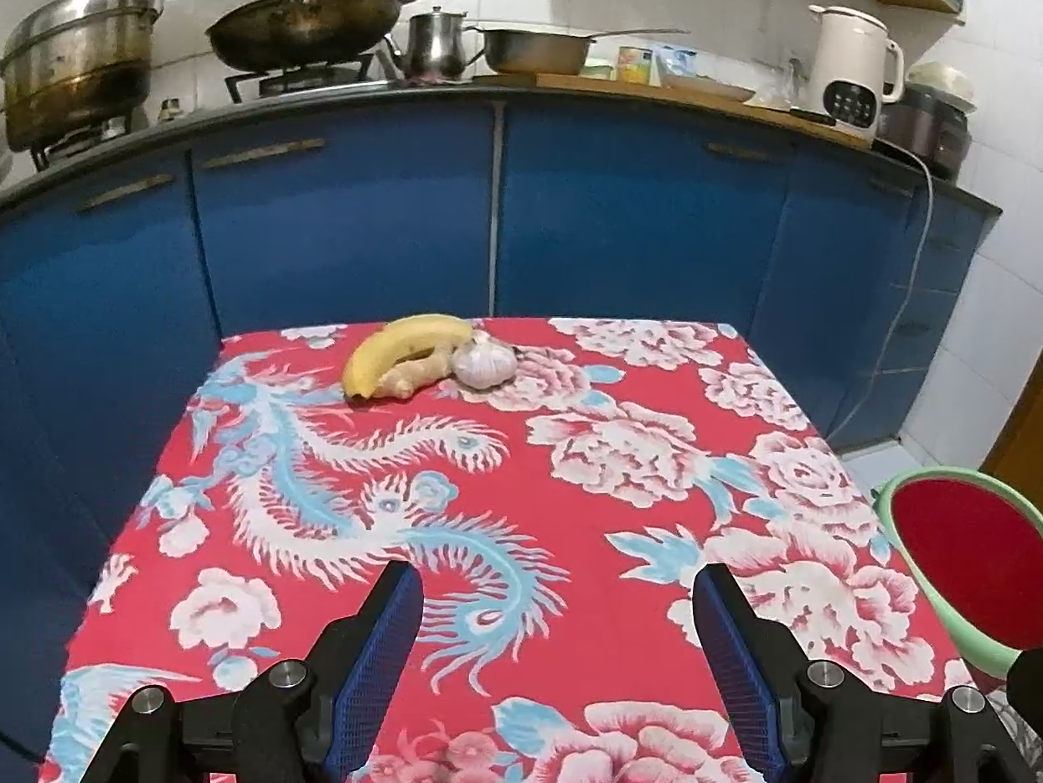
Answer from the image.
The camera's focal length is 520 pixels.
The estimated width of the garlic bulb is 0.048 meters.
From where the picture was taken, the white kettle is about 0.725 meters away.
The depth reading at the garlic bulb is 0.416 meters.
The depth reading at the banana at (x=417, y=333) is 0.451 meters.
